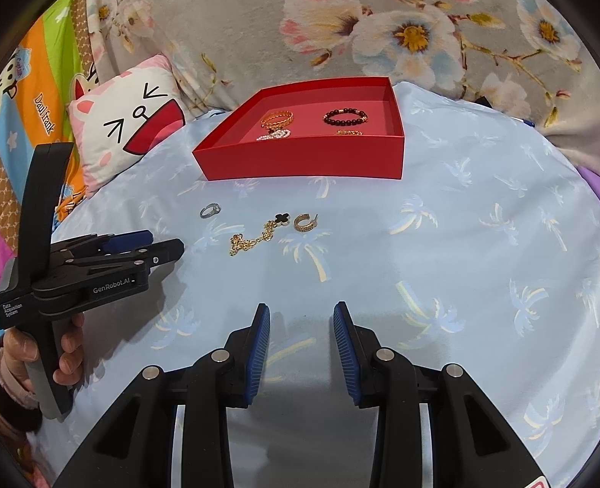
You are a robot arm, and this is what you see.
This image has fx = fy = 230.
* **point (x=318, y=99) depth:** 0.38 m
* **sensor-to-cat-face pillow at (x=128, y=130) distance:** 0.43 m
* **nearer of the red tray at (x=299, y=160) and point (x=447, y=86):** the red tray at (x=299, y=160)
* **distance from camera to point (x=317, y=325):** 0.13 m
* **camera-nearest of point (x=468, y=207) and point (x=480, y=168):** point (x=468, y=207)
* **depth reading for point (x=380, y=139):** 0.19 m
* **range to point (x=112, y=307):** 0.17 m
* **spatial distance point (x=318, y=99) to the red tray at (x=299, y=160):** 0.24 m
